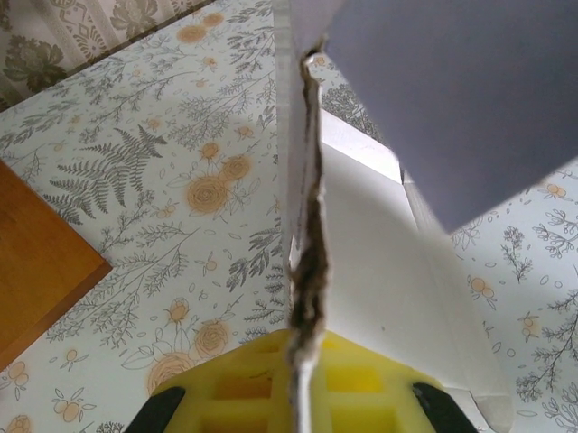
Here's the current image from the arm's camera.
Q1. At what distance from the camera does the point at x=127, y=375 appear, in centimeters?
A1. about 27.8 cm

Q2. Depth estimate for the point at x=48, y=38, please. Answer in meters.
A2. about 0.421 m

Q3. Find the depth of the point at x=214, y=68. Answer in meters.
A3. about 0.449 m

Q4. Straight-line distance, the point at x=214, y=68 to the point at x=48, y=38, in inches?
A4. about 7.8 in

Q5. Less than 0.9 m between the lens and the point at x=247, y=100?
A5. yes

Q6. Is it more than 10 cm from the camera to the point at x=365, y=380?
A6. no

